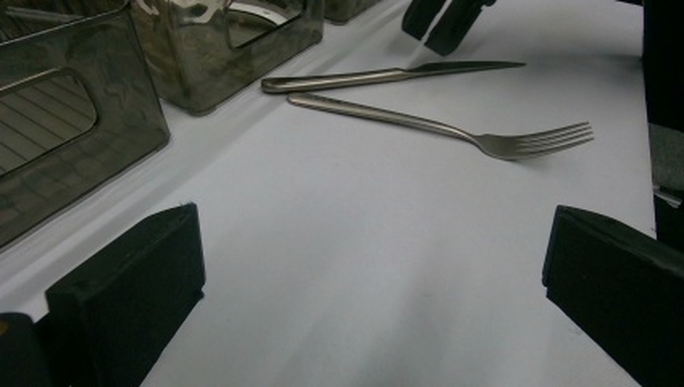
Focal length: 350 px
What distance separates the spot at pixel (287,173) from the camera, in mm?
200 mm
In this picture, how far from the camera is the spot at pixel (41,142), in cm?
19.4 cm
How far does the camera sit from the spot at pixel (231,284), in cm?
15.2 cm
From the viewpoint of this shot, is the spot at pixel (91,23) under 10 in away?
yes
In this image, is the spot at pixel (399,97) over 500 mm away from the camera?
no
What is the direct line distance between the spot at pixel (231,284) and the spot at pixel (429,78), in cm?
22.4 cm
